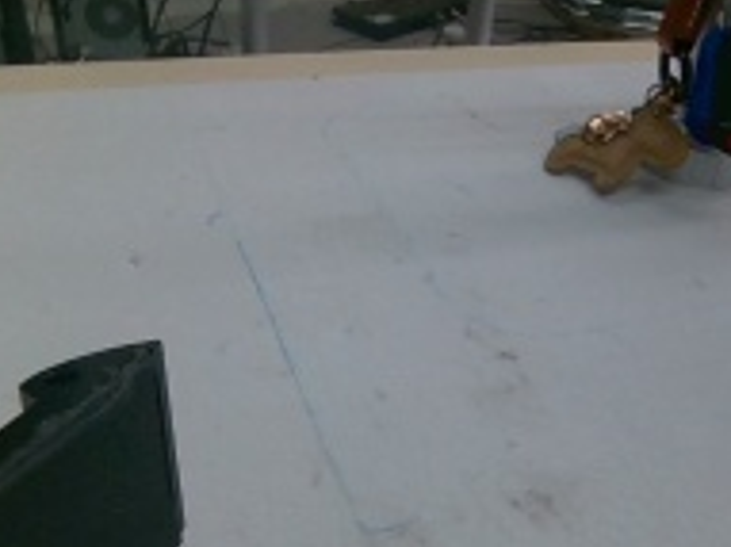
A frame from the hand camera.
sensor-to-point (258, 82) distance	0.400m
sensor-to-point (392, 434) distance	0.217m
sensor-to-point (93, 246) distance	0.284m
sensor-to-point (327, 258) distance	0.283m
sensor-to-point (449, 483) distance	0.203m
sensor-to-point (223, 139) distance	0.350m
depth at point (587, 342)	0.249m
